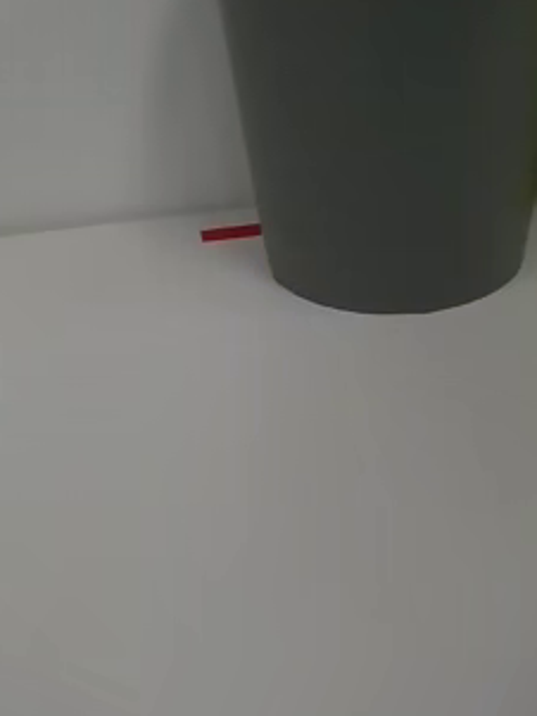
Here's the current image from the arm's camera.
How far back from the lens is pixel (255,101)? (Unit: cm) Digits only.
48.7
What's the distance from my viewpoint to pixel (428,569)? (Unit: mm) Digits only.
354
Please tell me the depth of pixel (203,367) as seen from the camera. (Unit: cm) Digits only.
49.0
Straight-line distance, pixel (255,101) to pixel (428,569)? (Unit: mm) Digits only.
261
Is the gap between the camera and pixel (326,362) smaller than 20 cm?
No.
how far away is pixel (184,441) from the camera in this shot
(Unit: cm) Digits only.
43.7
